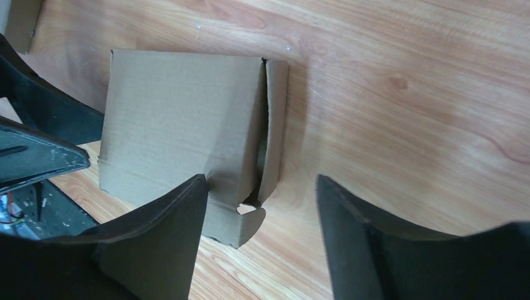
- What forward advance puts the fingertips level with the cardboard located at x=195, y=110? Roughly is fine.
- Approx. 0.03 metres
- aligned with the cardboard located at x=195, y=110 within 0.021 metres? Yes or no?
- No
